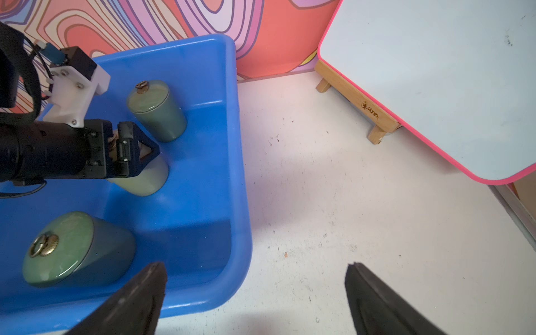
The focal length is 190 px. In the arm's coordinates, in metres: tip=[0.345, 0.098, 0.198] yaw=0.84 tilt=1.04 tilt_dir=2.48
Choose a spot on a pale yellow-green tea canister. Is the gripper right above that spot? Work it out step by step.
Pale yellow-green tea canister: at (145, 180)
Where the gripper would land: (274, 289)
Offset right in the image: about -0.212 m
Offset up in the image: about 0.145 m
Image right, in the arm's axes = (cos(yaw), sin(yaw)) = (cos(0.84), sin(0.84)) = (0.667, 0.745)
Image up, in the arm's axes = (-sin(yaw), cos(yaw)) = (-0.745, 0.667)
Move = offset right * image right + offset up * image up = -0.212 * (0.667, 0.745) + 0.145 * (-0.745, 0.667) = (-0.249, -0.061) m
New position = tip + move = (0.345, 0.098) + (-0.249, -0.061) = (0.096, 0.037) m
Length of the move = sqrt((-0.249)^2 + (-0.061)^2) = 0.256 m
Lined up (within 0.02 m)? 0.256 >= 0.02, so no
